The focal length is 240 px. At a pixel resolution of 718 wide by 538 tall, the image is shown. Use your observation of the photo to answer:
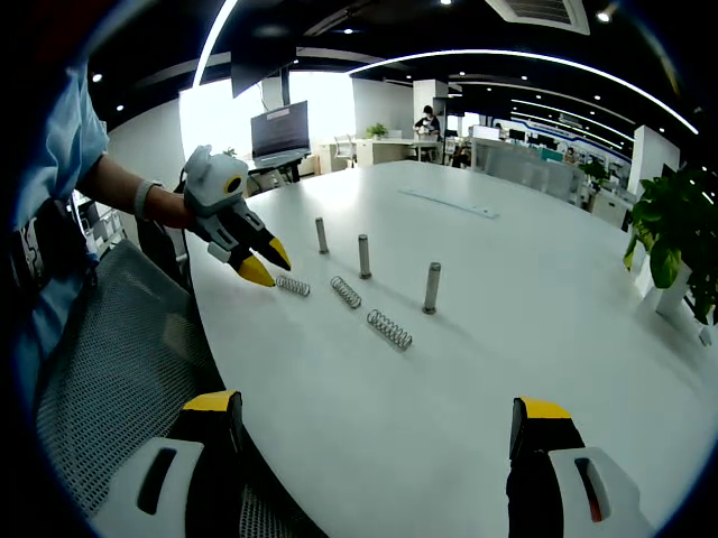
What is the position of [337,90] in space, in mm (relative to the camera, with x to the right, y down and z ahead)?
(-574, -3532, 3238)

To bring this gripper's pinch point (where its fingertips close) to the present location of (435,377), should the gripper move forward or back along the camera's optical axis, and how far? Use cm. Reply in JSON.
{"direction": "forward", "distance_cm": 6.4}

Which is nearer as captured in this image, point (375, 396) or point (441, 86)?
point (375, 396)

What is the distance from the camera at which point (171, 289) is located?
0.275 m

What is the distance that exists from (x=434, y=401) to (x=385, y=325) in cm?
9.0

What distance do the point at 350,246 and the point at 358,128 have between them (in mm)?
4565

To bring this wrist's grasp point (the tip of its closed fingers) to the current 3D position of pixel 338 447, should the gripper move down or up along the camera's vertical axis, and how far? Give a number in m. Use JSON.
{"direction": "down", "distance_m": 0.058}

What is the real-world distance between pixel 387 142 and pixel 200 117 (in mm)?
3071

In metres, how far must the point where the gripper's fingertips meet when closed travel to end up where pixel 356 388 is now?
0.066

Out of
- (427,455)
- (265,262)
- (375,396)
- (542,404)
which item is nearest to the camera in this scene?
(542,404)

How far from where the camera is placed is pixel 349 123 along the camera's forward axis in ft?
12.308

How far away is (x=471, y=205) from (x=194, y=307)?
651 mm

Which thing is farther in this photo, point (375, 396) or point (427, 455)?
point (375, 396)

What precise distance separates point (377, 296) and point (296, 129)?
3.075 feet

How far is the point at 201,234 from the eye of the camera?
24.3 centimetres

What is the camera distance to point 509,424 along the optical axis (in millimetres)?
142

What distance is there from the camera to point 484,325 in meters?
0.232

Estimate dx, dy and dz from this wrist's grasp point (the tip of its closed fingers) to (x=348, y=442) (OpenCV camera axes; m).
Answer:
(-0.019, 0.054, 0.021)

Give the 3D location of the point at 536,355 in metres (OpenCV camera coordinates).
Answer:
(0.171, 0.073, 0.191)

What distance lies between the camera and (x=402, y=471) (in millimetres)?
126

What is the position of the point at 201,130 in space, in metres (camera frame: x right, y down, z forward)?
(-2.631, -2.421, 2.451)

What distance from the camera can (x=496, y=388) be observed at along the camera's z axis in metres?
0.172

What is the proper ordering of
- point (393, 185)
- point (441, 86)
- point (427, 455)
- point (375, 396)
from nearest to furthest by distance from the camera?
point (427, 455), point (375, 396), point (393, 185), point (441, 86)

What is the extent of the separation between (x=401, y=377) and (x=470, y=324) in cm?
9.9

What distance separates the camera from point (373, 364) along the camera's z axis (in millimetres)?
205

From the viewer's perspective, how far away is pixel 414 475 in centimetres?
12.2

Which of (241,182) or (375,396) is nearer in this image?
(375,396)
